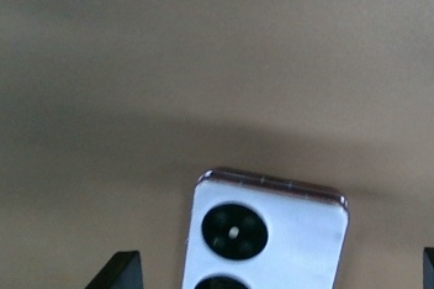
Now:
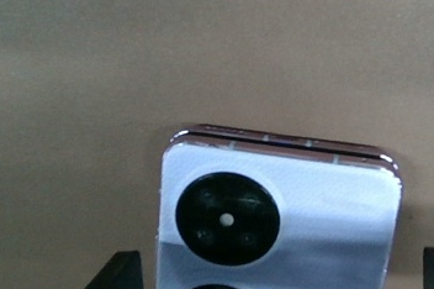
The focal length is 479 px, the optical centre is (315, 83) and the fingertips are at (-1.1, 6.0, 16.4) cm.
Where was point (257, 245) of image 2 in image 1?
[253, 249]
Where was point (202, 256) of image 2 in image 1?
[217, 254]
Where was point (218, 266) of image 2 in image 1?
[227, 261]
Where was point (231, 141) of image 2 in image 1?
[239, 181]
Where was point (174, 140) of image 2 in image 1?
[202, 178]
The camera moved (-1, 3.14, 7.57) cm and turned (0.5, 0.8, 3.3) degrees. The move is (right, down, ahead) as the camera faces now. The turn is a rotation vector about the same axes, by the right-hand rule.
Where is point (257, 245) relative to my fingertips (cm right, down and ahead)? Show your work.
Same point in image 1: (253, 249)
Lens distortion: small
Corrected for the turn = (253, 249) rotated by (-0.5, -0.8, -3.3) degrees = (256, 258)
Disparity in y = 258 - 245 = 13 px
Pixels from centre = 258 - 83 = 175 px
Depth = (focal length × move down - pixels from centre × move ahead) / disparity = (479 × 3.14 - 175 × 7.57) / 13 = (1504.06 - 1324.75) / 13 = 179.31 / 13 = 13.8 cm
Right of the camera = (x - centre x) × depth / focal length = (257 - 315) × 13.8 / 479 = -1.7 cm
Down from the camera = (y - centre y) × depth / focal length = (245 - 83) × 13.8 / 479 = 4.7 cm
From the fingertips = (right, down, depth) - fingertips = (-1.7, 4.7, 13.8) - (-1.1, 6.0, 16.4) = (-0.6, -1.3, -2.6) cm
Would the fingertips close on that exact spot? maybe
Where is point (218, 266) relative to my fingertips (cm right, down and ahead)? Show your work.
Same point in image 1: (227, 261)
Lens distortion: small
Corrected for the turn = (227, 261) rotated by (-0.5, -0.8, -3.3) degrees = (230, 271)
Disparity in x = 230 - 218 = 12 px
Pixels from centre = 230 - 315 = -85 px
Depth = (focal length × move right - pixels from centre × move ahead) / disparity = (479 × (-1) - (-85) × 7.57) / 12 = (-479 - (-643.45)) / 12 = 164.45 / 12 = 13.7 cm
Right of the camera = (x - centre x) × depth / focal length = (218 - 315) × 13.7 / 479 = -2.8 cm
Down from the camera = (y - centre y) × depth / focal length = (266 - 83) × 13.7 / 479 = 5.2 cm
From the fingertips = (right, down, depth) - fingertips = (-2.8, 5.2, 13.7) - (-1.1, 6.0, 16.4) = (-1.7, -0.8, -2.7) cm
Would the fingertips close on that exact spot? maybe
